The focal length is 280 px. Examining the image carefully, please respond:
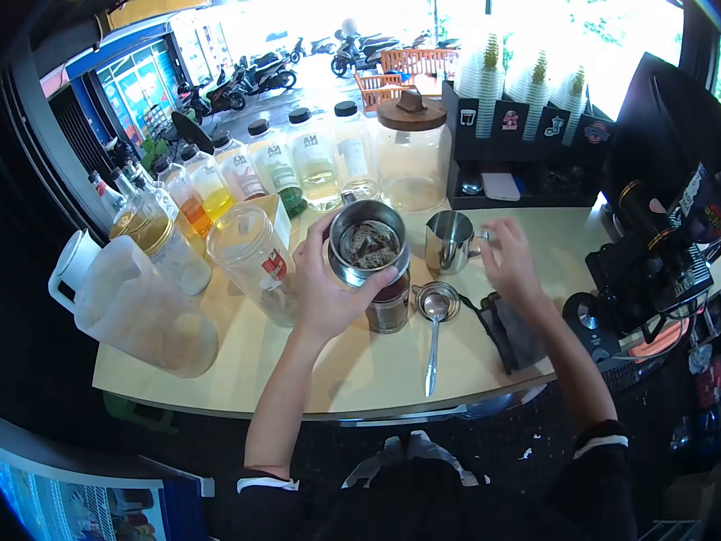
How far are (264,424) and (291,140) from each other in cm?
49.6

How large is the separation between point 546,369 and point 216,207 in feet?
2.405

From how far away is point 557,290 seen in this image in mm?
422

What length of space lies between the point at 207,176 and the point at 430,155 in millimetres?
521

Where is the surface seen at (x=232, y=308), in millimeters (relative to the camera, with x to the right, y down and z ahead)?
(-247, 72, 491)

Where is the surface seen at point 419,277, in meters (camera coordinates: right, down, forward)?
(0.103, 0.011, 0.477)

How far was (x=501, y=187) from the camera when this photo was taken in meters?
0.518

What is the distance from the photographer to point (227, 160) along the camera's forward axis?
0.514 metres

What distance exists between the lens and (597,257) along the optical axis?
0.423 metres

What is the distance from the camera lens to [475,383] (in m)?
0.362

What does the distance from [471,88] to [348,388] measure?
0.552m

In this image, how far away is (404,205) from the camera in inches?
22.83

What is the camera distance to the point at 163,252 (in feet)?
1.368

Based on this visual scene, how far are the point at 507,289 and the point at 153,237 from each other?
1.918 feet

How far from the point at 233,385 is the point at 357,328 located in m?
0.241

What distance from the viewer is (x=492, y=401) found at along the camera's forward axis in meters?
0.916

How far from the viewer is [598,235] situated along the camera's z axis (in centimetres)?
46.1

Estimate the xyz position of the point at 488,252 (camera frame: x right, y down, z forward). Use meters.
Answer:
(0.172, -0.025, 0.344)

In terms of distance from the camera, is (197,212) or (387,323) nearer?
(387,323)
